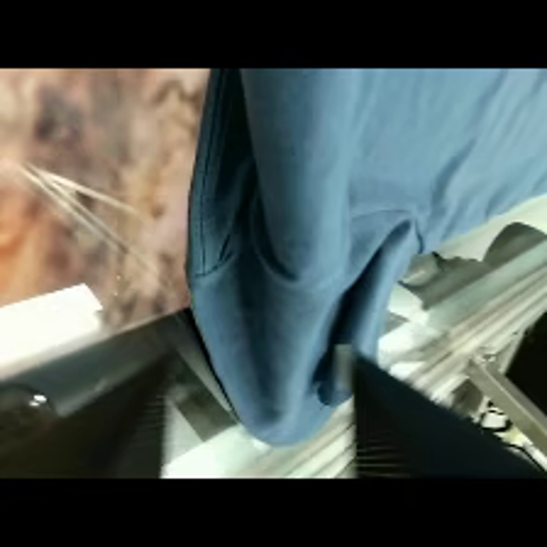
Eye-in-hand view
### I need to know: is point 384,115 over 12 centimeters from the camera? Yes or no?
Yes.

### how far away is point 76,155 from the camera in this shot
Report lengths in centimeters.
14.8

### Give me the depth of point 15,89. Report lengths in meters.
0.128

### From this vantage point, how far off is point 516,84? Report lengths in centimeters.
30.0

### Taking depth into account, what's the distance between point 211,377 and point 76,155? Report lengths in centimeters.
12.7

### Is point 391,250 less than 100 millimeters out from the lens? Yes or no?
No.

